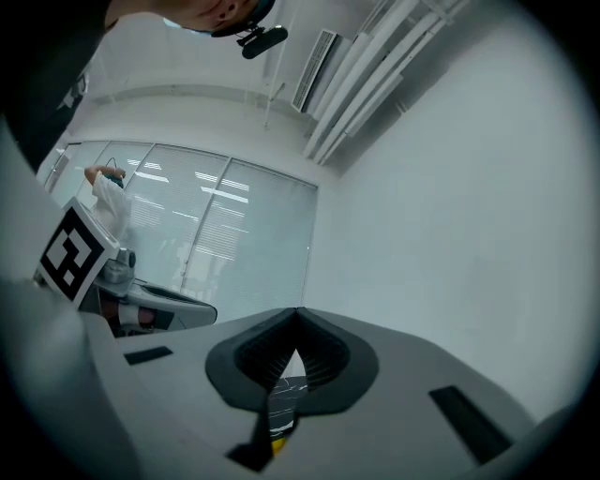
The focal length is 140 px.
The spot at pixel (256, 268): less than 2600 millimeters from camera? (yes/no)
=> Yes
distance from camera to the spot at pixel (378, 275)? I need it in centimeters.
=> Looks like 85.4 centimeters.
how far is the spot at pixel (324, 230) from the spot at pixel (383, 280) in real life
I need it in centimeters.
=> Straight line: 84.6 centimeters.
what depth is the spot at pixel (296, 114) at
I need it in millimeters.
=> It's roughly 1862 millimeters from the lens.
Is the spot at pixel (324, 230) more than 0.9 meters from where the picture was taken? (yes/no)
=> Yes
